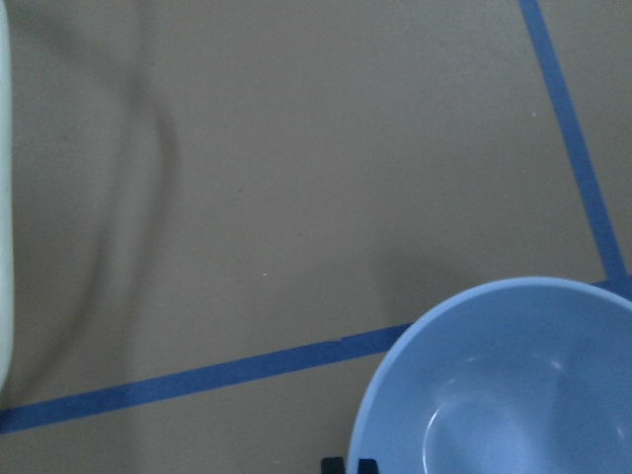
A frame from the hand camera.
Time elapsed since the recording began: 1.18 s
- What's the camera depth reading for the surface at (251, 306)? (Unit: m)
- Approximately 0.203 meters.
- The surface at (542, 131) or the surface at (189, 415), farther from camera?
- The surface at (542, 131).
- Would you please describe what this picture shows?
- A light blue round container, like a bowl or cup, sits at the lower right on a grayish-brown surface with dark blue lines, and part of a pale object shows at the left edge.
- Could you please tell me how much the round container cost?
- Sorry, the photo can't show that.
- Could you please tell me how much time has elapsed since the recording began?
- The elapsed time is 1.18 s.
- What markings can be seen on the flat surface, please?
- Dark blue straight lines.
